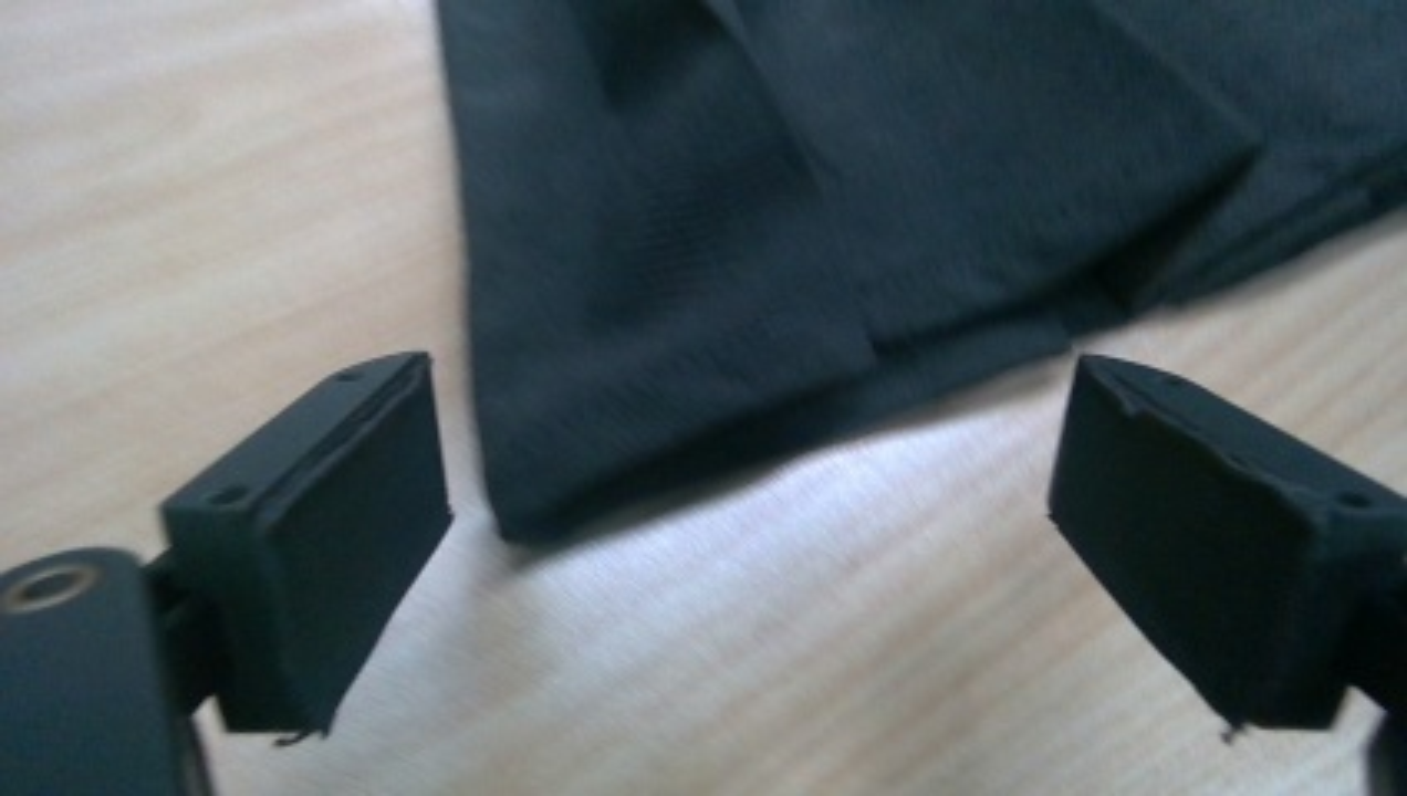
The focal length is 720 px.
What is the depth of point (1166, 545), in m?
0.077
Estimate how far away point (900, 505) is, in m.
0.128
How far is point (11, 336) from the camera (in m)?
0.133
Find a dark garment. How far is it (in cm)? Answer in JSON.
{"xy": [817, 200], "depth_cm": 13.3}
